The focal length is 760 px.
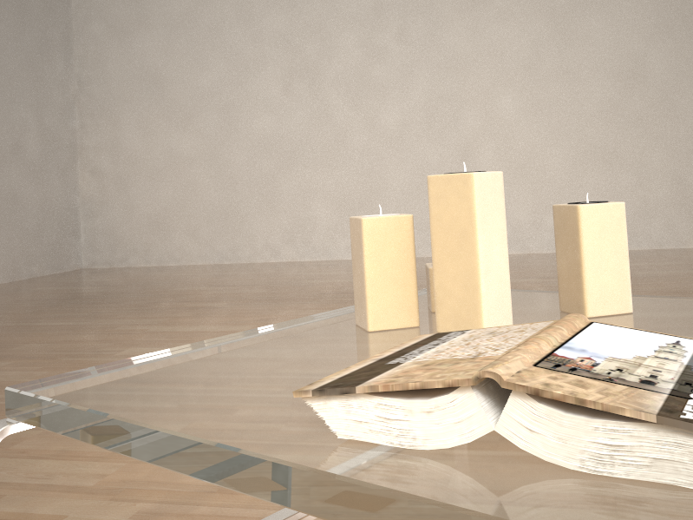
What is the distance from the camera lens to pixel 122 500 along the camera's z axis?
45.1 inches

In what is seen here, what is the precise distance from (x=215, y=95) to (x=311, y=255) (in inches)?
47.8

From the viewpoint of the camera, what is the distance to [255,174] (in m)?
4.81

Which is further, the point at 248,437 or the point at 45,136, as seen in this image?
the point at 45,136

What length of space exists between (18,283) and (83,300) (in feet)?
4.02

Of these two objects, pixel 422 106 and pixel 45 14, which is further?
pixel 45 14

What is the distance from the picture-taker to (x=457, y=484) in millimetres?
452

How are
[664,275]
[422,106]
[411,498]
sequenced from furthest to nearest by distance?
[422,106] → [664,275] → [411,498]

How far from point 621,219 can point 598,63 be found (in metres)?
3.56

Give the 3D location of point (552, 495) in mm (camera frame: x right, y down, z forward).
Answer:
(111, 125, 427)

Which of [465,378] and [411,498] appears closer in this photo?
[411,498]

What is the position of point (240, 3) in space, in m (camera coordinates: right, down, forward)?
(-0.68, -1.64, 4.73)

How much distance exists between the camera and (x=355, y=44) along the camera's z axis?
4542 millimetres

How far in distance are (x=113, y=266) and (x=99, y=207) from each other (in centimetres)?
41

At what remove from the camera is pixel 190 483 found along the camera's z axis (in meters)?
1.19

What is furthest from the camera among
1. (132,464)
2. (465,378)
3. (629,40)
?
(629,40)

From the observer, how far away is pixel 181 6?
484cm

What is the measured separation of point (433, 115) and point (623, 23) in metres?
1.19

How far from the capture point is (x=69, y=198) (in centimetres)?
510

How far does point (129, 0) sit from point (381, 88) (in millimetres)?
1854

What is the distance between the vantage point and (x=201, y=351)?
0.88 m

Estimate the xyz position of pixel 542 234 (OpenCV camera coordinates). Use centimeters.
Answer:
(112, -15, 435)

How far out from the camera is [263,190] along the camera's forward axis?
4.81 metres
